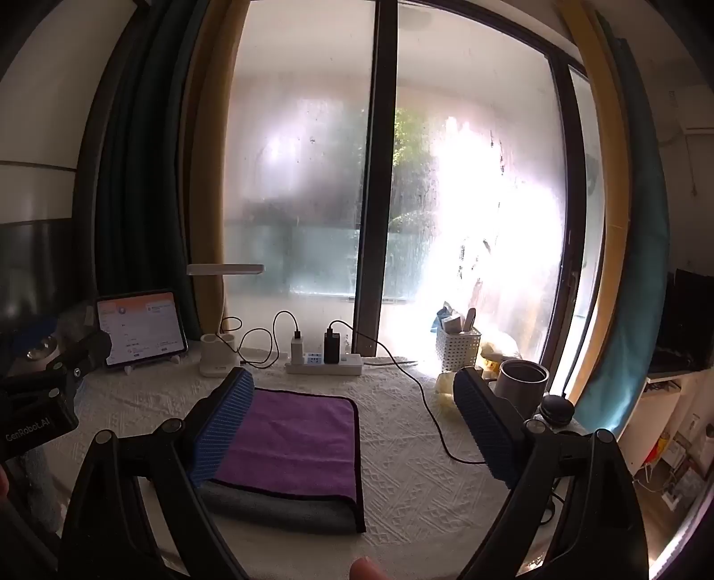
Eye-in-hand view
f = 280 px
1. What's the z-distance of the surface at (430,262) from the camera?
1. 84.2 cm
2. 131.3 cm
1
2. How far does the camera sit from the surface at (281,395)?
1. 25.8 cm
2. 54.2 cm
2
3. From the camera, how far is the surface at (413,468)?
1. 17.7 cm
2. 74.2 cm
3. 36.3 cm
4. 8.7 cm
3
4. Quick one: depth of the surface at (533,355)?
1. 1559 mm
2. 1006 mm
2
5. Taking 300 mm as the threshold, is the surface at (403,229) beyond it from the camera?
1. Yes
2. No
1
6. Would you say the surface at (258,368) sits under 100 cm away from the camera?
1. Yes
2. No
1
